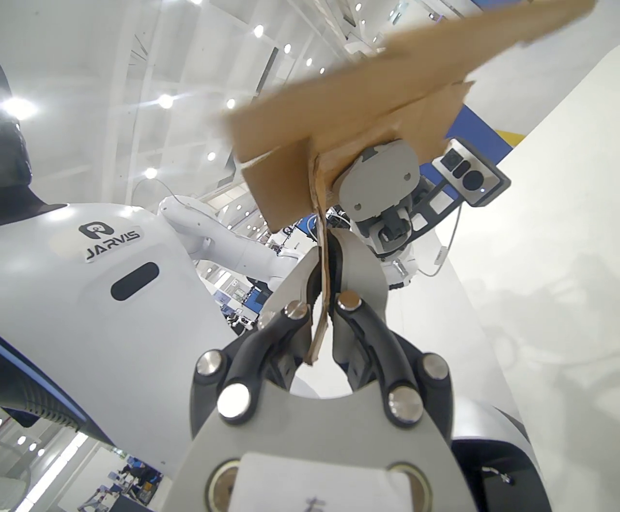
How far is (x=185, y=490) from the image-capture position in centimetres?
4.3

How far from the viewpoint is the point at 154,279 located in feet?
1.02

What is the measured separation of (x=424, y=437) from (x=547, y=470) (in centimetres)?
31.1

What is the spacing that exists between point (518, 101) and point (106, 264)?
10.181 feet

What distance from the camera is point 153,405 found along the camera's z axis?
0.901ft

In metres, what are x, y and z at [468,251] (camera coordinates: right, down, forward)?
(0.329, 0.013, 0.503)

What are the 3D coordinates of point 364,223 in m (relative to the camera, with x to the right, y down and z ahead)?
(0.045, -0.021, 0.215)

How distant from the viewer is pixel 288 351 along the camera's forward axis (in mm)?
80

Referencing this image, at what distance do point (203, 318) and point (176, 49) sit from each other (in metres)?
5.39

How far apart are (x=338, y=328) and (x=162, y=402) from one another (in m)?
0.33

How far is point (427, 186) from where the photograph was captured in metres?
0.25

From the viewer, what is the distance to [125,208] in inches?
13.64

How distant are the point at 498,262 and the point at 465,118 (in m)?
1.23

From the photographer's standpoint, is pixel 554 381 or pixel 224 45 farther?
pixel 224 45

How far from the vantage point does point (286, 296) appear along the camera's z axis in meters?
0.10

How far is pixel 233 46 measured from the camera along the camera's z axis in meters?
4.41

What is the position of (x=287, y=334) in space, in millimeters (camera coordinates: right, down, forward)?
(-10, 30, 78)

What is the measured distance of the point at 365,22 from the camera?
18.703 feet

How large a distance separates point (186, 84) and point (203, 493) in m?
5.84

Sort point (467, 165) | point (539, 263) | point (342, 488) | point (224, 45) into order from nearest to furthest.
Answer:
point (342, 488) < point (467, 165) < point (539, 263) < point (224, 45)

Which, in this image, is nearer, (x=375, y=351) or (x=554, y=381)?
(x=375, y=351)

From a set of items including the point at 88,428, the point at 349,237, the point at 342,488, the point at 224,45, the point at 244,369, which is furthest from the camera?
the point at 224,45

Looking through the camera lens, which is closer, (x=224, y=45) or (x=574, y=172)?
(x=574, y=172)
